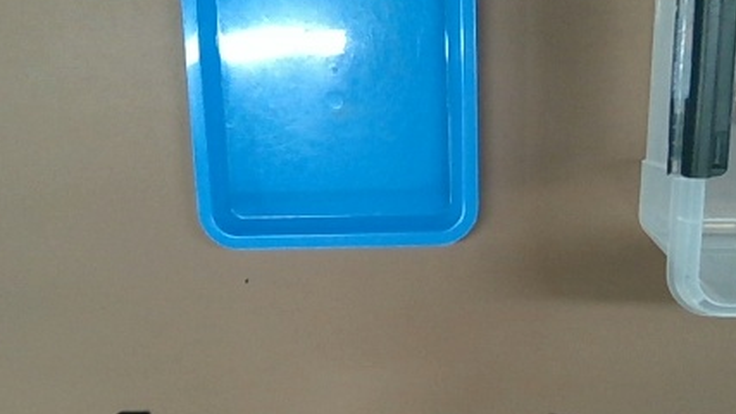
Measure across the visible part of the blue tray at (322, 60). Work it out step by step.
Physical span ≈ 26.3 cm
Opposite edges: (187, 64), (475, 56)
Span in the image = √((475 - 187)² + (64 - 56)²) = 288 px
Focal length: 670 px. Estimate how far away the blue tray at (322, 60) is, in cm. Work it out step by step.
Depth = focal length · physical span / span in the image = 670 · 26.3 / 288 = 61.2 cm
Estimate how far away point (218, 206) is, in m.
0.64
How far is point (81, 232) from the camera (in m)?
0.67
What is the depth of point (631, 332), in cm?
65.9
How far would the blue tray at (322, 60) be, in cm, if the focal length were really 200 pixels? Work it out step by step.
Depth = focal length · physical span / span in the image = 200 · 26.3 / 288 = 18.3 cm
